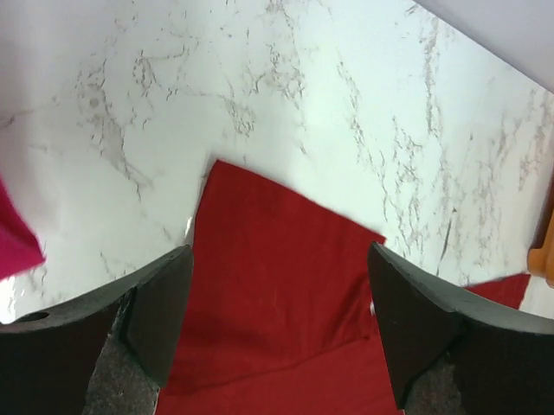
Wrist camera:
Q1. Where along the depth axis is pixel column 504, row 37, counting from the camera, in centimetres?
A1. 34 centimetres

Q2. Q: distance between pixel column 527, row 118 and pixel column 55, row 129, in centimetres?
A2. 51 centimetres

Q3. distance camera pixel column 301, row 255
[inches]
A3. 11 inches

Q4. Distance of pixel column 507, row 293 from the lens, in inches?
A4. 20 inches

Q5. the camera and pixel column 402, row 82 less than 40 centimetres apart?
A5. yes

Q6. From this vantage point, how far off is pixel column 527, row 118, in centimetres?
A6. 43 centimetres

